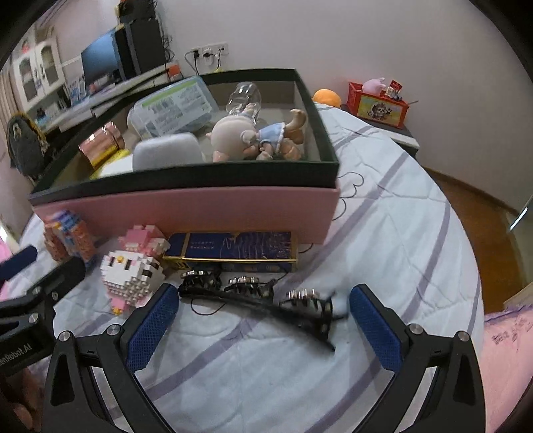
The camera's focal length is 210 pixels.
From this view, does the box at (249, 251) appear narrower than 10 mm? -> no
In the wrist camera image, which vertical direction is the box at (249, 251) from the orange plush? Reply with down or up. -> down
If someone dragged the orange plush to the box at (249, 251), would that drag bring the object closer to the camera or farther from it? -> closer
